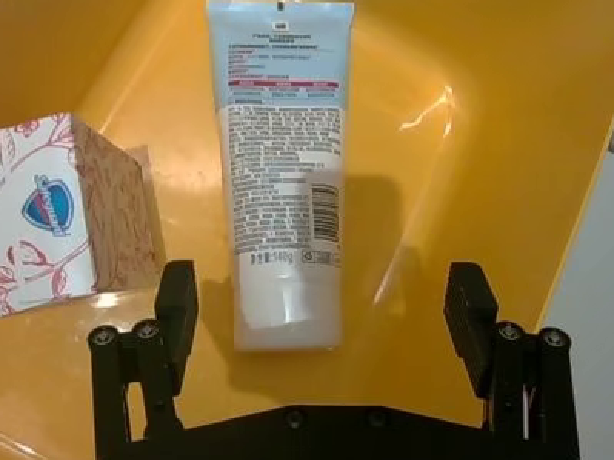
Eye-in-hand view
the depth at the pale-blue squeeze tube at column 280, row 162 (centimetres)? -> Looks like 25.8 cm.
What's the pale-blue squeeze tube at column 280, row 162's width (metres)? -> That'd be about 0.050 m.
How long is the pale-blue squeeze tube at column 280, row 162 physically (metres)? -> around 0.147 m
